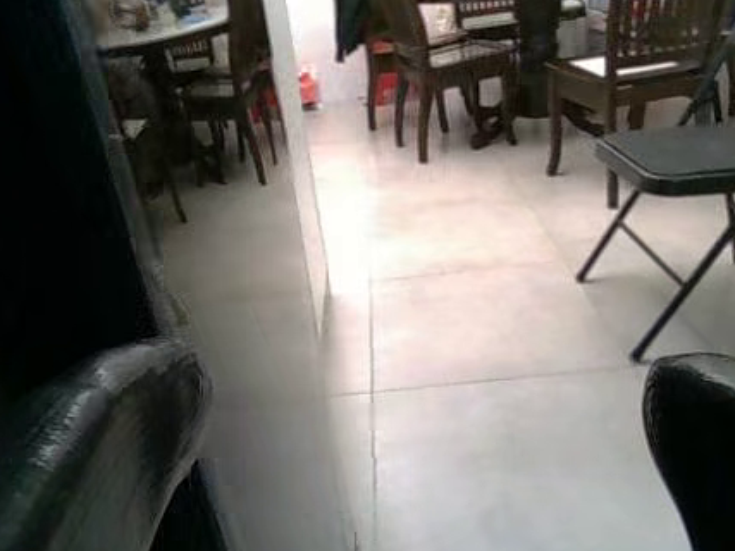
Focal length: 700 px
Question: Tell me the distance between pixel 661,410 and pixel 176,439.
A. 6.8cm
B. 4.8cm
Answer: A.

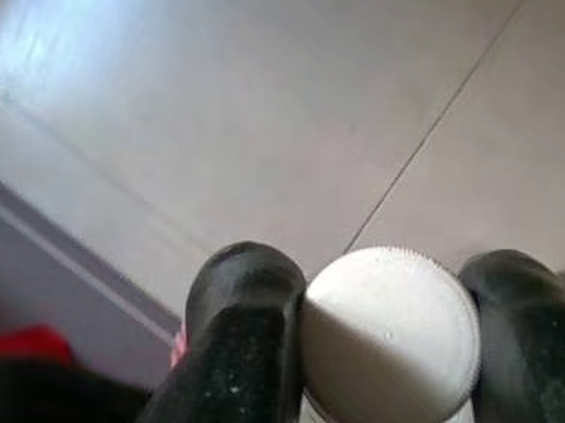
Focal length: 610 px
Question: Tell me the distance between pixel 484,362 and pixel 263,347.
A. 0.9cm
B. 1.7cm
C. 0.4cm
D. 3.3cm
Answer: D.

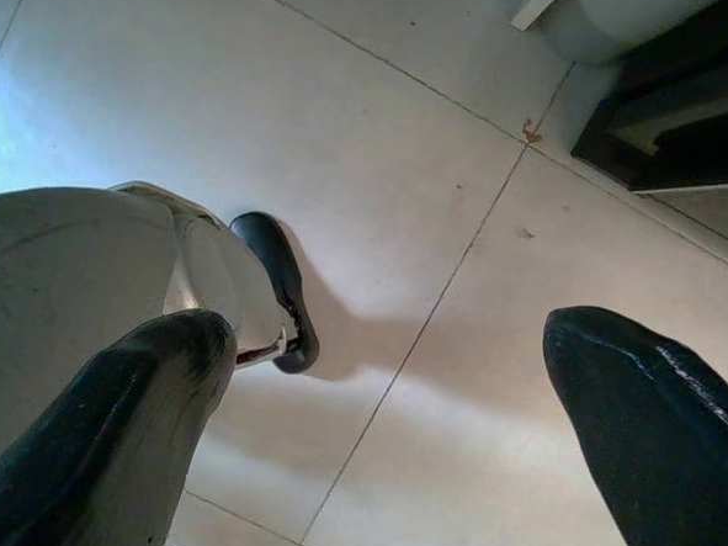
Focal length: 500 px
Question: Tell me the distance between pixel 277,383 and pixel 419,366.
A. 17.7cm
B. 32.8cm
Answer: A.

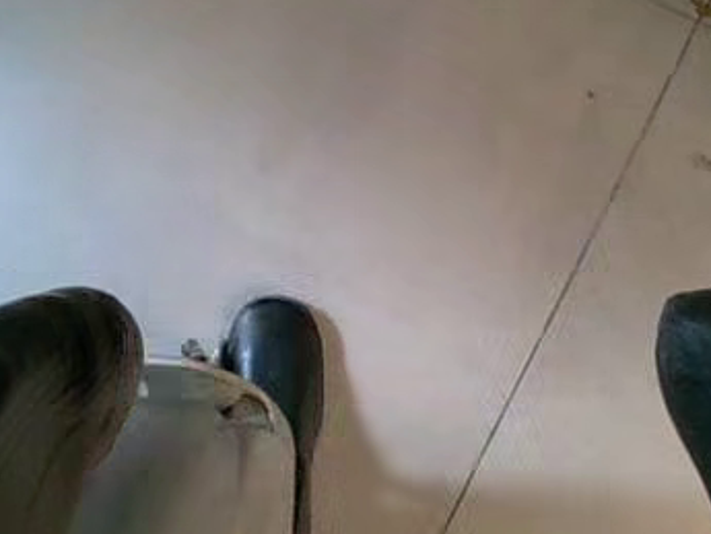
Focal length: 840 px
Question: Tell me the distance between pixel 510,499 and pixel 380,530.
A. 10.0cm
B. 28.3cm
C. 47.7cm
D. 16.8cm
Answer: A.

